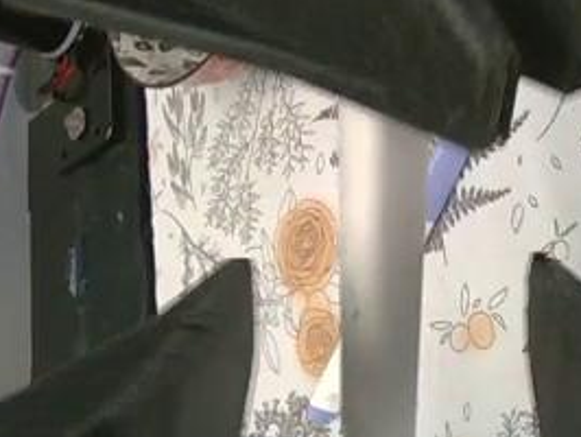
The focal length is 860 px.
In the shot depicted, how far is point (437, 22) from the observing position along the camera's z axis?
0.266ft

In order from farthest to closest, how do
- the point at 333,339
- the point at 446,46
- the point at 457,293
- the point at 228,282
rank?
1. the point at 333,339
2. the point at 457,293
3. the point at 228,282
4. the point at 446,46

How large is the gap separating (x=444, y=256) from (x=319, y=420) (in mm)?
89

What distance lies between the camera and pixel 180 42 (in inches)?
4.22

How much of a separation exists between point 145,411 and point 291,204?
0.975 ft

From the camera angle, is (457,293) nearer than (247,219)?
Yes

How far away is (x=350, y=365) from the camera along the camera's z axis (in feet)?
0.41

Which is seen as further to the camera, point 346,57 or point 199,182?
point 199,182

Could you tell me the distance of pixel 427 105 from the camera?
0.09 metres

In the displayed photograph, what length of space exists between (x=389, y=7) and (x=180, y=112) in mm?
381

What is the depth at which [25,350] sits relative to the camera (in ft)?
1.83

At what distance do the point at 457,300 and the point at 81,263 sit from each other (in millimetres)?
276

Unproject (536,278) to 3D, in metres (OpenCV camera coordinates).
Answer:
(0.038, 0.009, 0.129)

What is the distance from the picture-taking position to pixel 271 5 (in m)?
0.10

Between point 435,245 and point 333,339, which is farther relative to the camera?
point 333,339

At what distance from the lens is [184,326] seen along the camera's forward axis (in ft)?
0.36

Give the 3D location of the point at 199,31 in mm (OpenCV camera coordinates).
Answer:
(-11, -23, 104)

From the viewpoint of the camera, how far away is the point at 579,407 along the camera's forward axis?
0.10 m

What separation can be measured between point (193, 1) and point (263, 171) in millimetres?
292

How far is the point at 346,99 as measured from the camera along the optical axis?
0.10 metres

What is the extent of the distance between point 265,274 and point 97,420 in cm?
30.6

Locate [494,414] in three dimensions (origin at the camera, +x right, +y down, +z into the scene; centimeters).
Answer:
(6.9, 6.6, 28.7)

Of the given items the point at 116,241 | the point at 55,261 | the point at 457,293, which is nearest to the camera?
the point at 457,293
